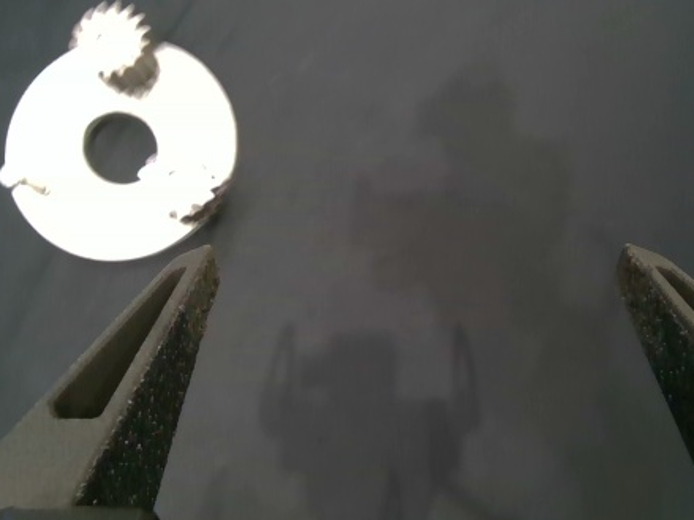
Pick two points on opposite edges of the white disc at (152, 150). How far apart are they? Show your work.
Physical span ≈ 14.1 cm
Edges: (5, 159), (236, 146)
Apparent span = sqrt((236 - 5)^2 + (159 - 146)^2) = 231 px
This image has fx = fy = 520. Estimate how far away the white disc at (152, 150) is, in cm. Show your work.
Depth = focal length * physical span / apparent span = 520 * 14.1 / 231 = 31.7 cm
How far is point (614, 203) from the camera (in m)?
0.326
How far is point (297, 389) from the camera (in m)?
0.312
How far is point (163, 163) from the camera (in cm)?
31.5
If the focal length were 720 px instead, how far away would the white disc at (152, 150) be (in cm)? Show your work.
Depth = focal length * physical span / apparent span = 720 * 14.1 / 231 = 43.9 cm
